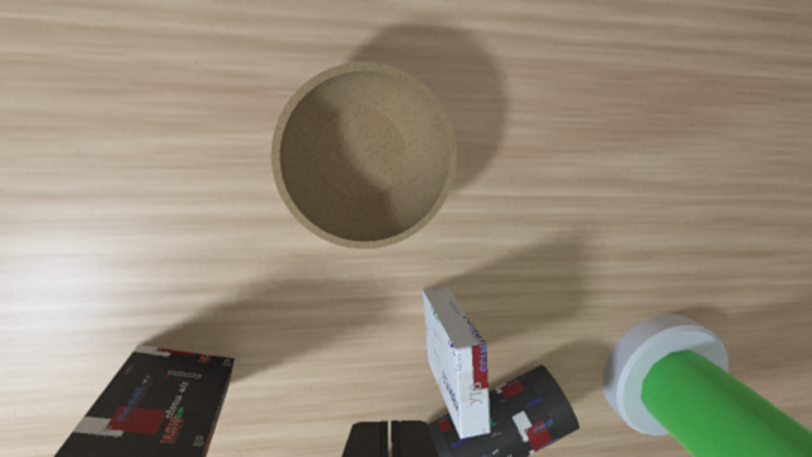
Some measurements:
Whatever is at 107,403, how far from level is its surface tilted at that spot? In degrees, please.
90

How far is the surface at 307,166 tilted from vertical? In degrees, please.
38

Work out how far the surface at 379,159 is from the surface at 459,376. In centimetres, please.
13

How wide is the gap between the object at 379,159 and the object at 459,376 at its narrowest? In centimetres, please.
5

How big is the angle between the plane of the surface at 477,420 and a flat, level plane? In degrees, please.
0

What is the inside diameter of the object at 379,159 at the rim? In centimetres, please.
9

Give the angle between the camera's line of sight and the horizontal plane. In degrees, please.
72

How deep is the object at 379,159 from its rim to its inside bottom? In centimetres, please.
3

